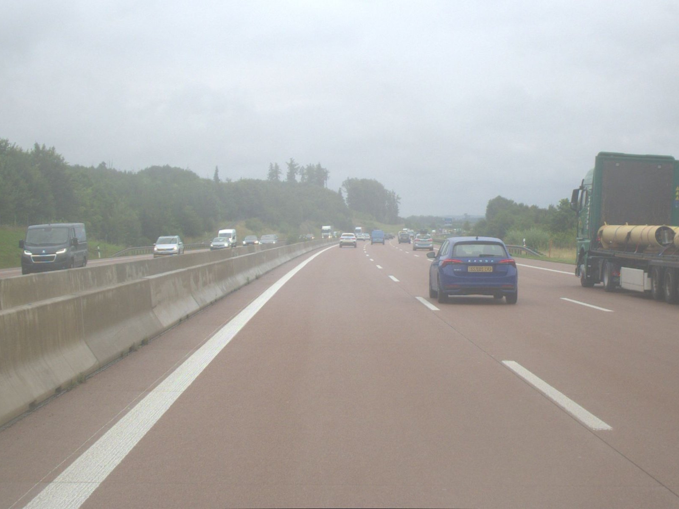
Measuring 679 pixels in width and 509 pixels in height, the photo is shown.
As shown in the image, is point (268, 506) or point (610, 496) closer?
point (268, 506)

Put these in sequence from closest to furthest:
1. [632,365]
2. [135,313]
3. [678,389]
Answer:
[678,389] → [632,365] → [135,313]

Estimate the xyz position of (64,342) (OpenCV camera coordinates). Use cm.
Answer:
(-262, 84, 1389)

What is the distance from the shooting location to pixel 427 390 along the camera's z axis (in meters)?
14.1

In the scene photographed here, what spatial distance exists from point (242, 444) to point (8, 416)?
5.91ft

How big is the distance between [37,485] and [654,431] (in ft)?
16.5

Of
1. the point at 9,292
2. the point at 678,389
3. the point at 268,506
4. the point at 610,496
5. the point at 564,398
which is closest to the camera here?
the point at 268,506

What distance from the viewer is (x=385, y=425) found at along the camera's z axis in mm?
11622

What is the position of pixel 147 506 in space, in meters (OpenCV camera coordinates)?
(-1.07, 1.40, 8.12)

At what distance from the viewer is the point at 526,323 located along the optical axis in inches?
988

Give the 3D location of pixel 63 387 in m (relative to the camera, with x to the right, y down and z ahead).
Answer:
(-2.49, 1.19, 13.12)

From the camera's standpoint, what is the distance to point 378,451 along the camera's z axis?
33.7ft

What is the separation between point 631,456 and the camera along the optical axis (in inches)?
397

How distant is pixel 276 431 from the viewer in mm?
11243

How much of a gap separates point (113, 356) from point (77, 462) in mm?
6726

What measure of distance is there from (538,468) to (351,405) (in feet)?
11.9

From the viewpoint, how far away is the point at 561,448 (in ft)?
34.0

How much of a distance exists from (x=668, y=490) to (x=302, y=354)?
382 inches

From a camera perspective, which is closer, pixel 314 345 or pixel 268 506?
pixel 268 506

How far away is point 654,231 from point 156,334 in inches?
757

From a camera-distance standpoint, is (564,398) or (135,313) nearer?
(564,398)

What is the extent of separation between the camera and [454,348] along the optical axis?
63.4 feet

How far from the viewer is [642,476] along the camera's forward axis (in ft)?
30.7
